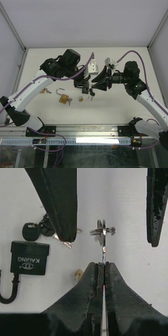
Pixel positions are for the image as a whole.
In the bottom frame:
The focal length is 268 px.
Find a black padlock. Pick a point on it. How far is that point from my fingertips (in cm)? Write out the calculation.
Where the fingertips would meet: pixel (104, 268), depth ≈ 14.9 cm
Black padlock: pixel (29, 257), depth ≈ 39.8 cm
Forward = object depth - fingertip depth = 39.8 - 14.9 = 24.9 cm
Right of the fingertips ≈ -11.2 cm
Down from the fingertips ≈ 1.4 cm
Total distance = √(forward² + right² + down²) = √(24.9² + (-11.2)² + 1.4²) = 27.3 cm
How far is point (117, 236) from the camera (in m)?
0.427
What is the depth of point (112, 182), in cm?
42.7
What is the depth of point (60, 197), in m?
0.119
